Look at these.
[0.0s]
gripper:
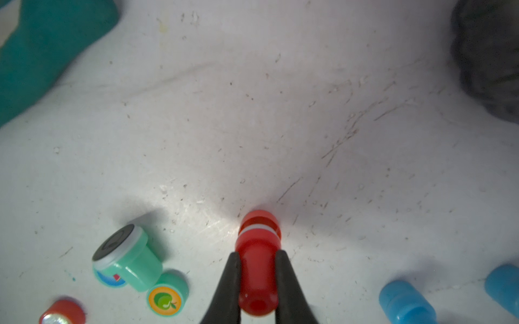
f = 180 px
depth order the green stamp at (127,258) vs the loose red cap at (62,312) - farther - the loose red cap
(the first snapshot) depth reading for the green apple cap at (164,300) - 4.8 inches
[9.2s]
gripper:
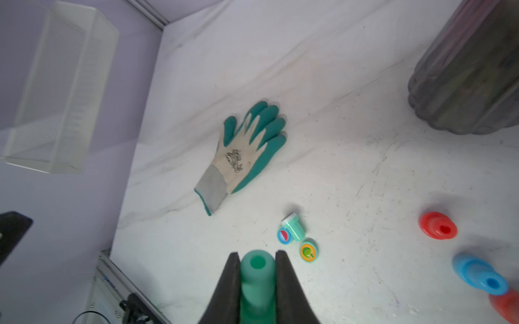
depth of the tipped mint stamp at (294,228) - 10.2 inches
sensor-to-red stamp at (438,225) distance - 6.9 inches
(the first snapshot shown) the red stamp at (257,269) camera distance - 3.1 inches
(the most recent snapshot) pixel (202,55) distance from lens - 18.5 inches
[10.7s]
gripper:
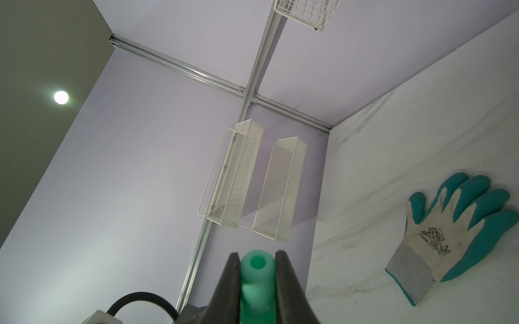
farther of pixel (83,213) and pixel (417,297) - pixel (83,213)
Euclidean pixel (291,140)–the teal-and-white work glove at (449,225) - 17.0 inches
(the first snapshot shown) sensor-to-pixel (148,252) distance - 4.4 inches
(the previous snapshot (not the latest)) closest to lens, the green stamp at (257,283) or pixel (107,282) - the green stamp at (257,283)
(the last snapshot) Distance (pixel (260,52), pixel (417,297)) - 24.7 inches
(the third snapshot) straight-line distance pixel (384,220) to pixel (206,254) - 21.4 inches
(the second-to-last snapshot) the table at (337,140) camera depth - 10.6 inches
